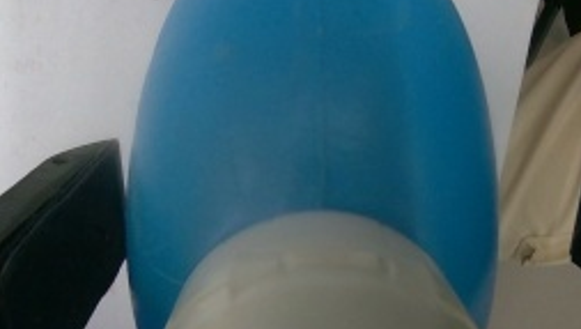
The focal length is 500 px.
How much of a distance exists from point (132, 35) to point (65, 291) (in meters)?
0.160

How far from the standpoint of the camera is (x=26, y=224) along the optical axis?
0.070 meters

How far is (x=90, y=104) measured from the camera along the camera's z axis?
22.4 centimetres

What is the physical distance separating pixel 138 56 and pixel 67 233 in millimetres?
154

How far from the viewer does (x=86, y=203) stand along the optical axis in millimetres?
84

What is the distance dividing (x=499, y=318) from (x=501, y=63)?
907 mm

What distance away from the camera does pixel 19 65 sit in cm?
21.9

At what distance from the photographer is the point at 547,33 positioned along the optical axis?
0.721 m

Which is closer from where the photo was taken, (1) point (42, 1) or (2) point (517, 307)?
(1) point (42, 1)

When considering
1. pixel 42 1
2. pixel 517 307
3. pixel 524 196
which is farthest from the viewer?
pixel 517 307

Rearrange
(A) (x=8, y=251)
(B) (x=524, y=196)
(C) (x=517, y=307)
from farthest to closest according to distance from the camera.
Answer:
(C) (x=517, y=307) → (B) (x=524, y=196) → (A) (x=8, y=251)

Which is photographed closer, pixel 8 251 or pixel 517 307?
pixel 8 251

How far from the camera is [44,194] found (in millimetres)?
76

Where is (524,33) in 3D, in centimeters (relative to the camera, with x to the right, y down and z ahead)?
(10.3, -5.8, 21.3)

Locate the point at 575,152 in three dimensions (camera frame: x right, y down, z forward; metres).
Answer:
(0.205, -0.008, 0.354)

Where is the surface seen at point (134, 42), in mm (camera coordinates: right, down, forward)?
(-69, -54, 216)

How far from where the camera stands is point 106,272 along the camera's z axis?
9.2cm

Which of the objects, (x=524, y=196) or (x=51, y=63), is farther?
(x=524, y=196)

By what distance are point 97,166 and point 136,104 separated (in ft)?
0.475

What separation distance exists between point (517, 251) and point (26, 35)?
14.15 inches

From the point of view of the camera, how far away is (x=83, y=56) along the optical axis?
21.8 cm

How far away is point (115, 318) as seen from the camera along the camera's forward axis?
257 mm
